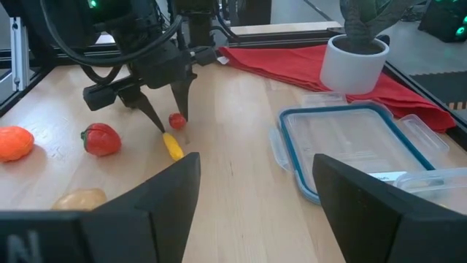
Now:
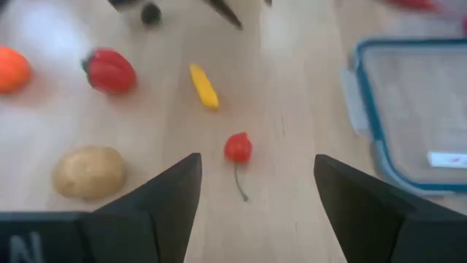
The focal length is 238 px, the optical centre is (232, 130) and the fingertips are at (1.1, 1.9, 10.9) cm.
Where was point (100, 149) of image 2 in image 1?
[90, 189]
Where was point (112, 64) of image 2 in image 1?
[105, 132]
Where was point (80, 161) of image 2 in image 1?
[73, 198]
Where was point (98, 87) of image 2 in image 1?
[92, 150]
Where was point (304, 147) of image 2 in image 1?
[247, 182]
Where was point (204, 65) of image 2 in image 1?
[173, 133]
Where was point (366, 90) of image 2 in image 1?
[287, 140]
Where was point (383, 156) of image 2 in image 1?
[300, 180]
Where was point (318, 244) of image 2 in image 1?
[259, 248]
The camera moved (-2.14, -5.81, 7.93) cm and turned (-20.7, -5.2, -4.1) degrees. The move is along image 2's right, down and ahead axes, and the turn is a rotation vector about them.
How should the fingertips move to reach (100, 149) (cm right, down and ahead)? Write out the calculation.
Same point in image 1: (90, 189)
Lens distortion: small
With the camera's turn undone = (90, 189) rotated by (20.7, 5.2, 4.1) degrees = (119, 92)
Shift in y = 92 - 149 = -57 px
Pixels from centre = 92 - 130 = -38 px
Depth = (focal length * move down - pixels from centre * move ahead) / shift = (238 * (-5.81) - (-38) * 7.93) / (-57) = (-1382.78 - (-301.34)) / (-57) = -1081.44 / (-57) = 19.0 cm
Right of the camera = (x - centre x) * depth / focal length = (100 - 232) * 19.0 / 238 = -10.5 cm
Down from the camera = (y - centre y) * depth / focal length = (149 - 130) * 19.0 / 238 = 1.5 cm
From the fingertips = (right, down, depth) - fingertips = (-10.5, 1.5, 19.0) - (1.1, 1.9, 10.9) = (-11.6, -0.4, 8.1) cm
Would the fingertips close on that exact spot? no
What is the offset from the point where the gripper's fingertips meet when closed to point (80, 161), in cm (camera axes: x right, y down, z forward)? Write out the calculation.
Same point in image 1: (73, 198)
Lens distortion: small
With the camera's turn undone = (73, 198) rotated by (20.7, 5.2, 4.1) degrees = (105, 99)
Shift in y = 99 - 161 = -62 px
Pixels from centre = 99 - 130 = -31 px
Depth = (focal length * move down - pixels from centre * move ahead) / shift = (238 * (-5.81) - (-31) * 7.93) / (-62) = (-1382.78 - (-245.83)) / (-62) = -1136.95 / (-62) = 18.3 cm
Right of the camera ~ -11.9 cm
Down from the camera ~ 2.4 cm
From the fingertips = (right, down, depth) - fingertips = (-11.9, 2.4, 18.3) - (1.1, 1.9, 10.9) = (-13.0, 0.5, 7.4) cm
Would the fingertips close on that exact spot? no
